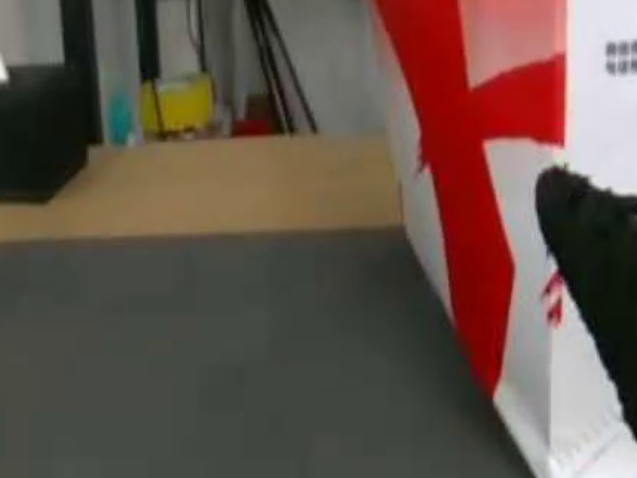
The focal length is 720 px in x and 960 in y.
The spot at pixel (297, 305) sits fifty-five centimetres from the camera.
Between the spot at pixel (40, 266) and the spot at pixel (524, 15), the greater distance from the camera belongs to the spot at pixel (40, 266).
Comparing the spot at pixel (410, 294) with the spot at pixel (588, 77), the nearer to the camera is the spot at pixel (588, 77).
